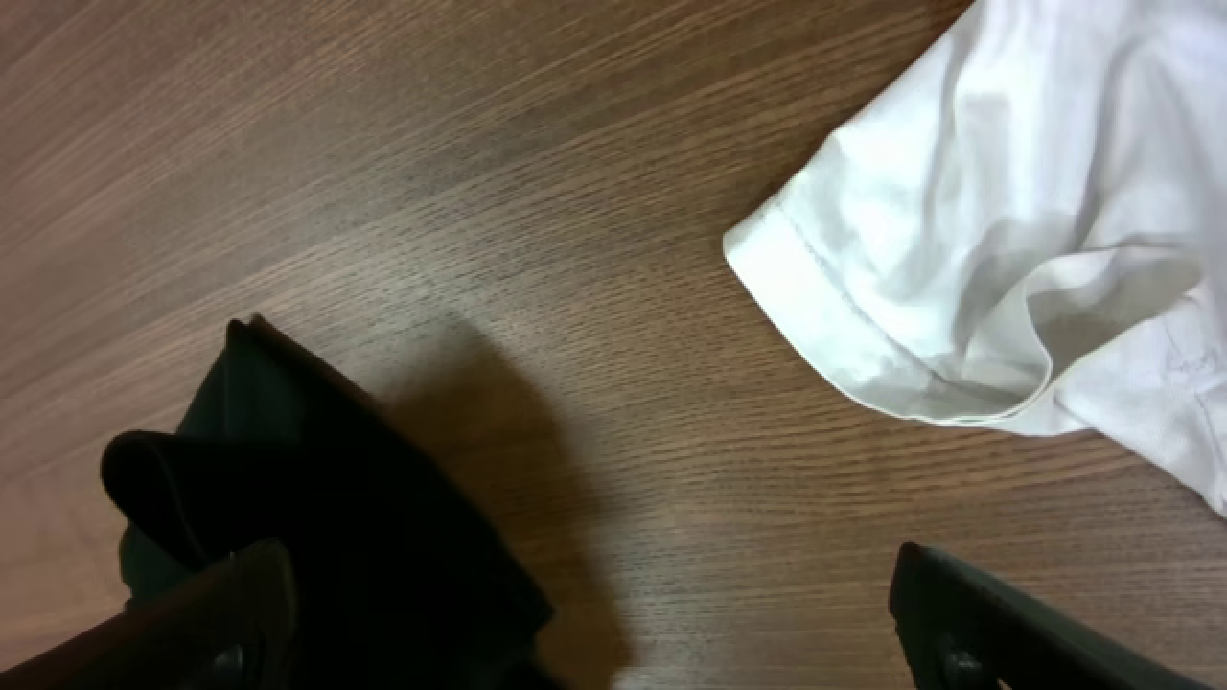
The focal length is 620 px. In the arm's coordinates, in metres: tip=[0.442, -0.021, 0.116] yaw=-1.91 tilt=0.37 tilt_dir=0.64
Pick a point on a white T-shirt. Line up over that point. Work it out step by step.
White T-shirt: at (978, 259)
Where the gripper would land: (722, 367)
Error right in the picture: about 0.071 m
Error up in the picture: about 0.039 m
Picture right, in the arm's axes = (cos(yaw), sin(yaw)) = (cos(-1.91), sin(-1.91)) = (-0.333, -0.943)
Picture up, in the arm's axes = (-sin(yaw), cos(yaw)) = (0.943, -0.333)
Move = error right * picture right + error up * picture up = 0.071 * (-0.333, -0.943) + 0.039 * (0.943, -0.333) = (0.013, -0.080) m
Goal = tip + move = (0.442, -0.021) + (0.013, -0.080) = (0.455, -0.101) m
Length of the move = sqrt(0.013^2 + (-0.080)^2) = 0.081 m
Lined up already (within 0.02 m)? 0.081 >= 0.02, so no
